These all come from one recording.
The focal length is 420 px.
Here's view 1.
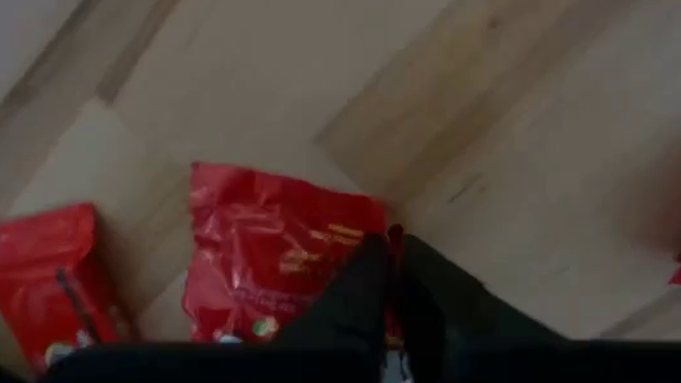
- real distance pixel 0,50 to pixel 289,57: 7.0 cm.
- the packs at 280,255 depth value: 9.8 cm.
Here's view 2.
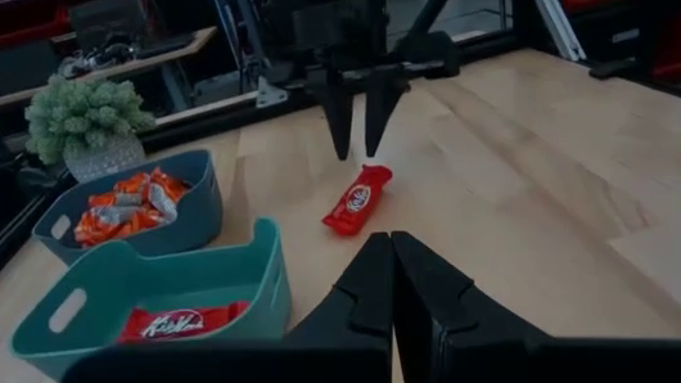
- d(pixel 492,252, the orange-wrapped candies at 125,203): 32.7 cm.
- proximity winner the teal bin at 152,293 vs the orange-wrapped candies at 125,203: The teal bin.
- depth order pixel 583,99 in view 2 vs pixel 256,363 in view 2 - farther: Pixel 583,99 in view 2.
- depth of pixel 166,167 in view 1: 10.4 cm.
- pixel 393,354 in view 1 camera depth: 10.0 cm.
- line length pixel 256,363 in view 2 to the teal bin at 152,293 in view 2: 33.1 cm.
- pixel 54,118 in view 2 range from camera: 49.4 cm.
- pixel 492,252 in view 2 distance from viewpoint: 29.1 cm.
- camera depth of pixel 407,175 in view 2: 40.8 cm.
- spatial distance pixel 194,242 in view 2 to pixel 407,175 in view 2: 21.0 cm.
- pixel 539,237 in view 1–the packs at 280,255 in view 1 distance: 6.2 cm.
